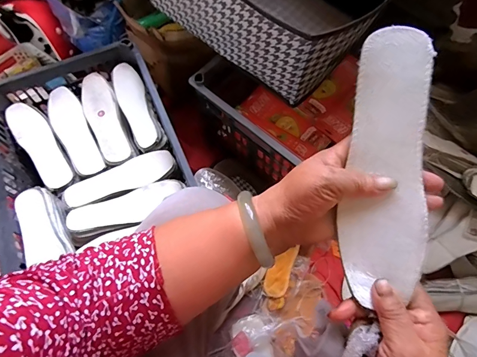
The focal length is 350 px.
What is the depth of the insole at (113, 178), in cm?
68.8
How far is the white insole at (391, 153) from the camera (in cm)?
29.0
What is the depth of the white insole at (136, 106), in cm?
74.8
